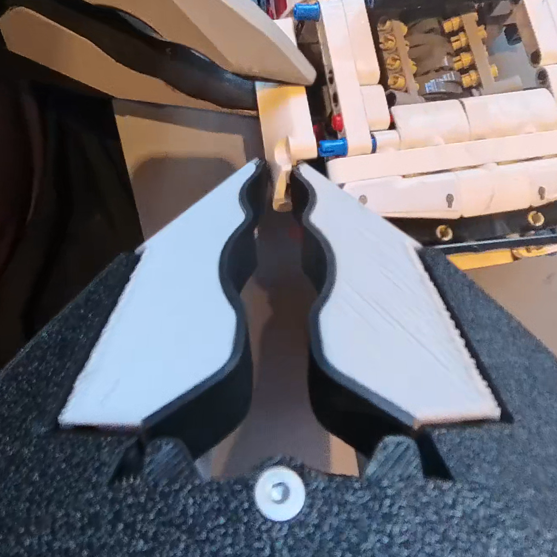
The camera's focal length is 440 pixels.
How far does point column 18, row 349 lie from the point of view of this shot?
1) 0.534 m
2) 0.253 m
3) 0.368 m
2
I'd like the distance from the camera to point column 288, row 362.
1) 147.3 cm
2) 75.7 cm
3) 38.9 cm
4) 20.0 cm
4
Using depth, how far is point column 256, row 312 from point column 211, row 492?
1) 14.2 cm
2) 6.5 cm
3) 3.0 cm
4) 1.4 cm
1
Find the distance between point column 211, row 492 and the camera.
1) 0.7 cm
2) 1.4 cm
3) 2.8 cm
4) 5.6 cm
4
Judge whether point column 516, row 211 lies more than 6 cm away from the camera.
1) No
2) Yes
2
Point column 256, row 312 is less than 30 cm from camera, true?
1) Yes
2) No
1
